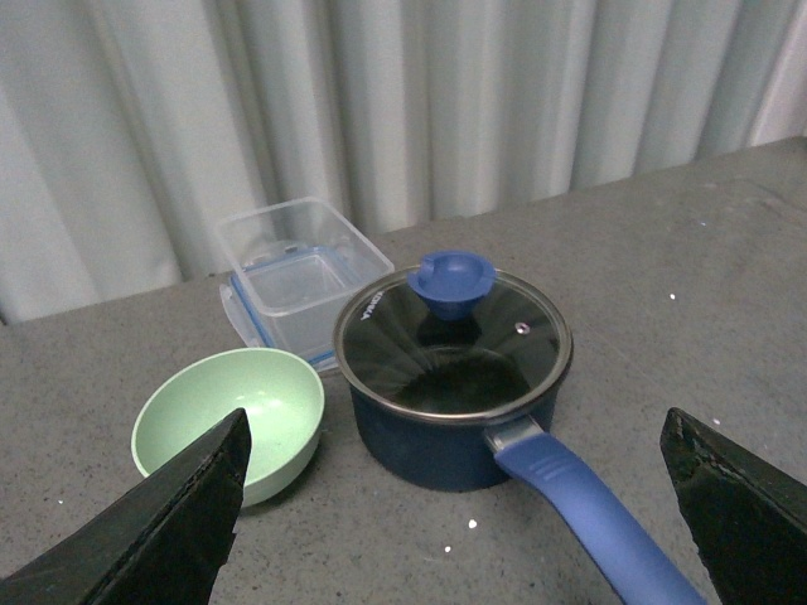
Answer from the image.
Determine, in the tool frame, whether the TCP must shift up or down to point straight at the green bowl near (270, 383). down
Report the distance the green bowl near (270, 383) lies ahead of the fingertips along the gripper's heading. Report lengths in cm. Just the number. 25
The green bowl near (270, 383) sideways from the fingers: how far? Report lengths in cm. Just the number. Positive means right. -12
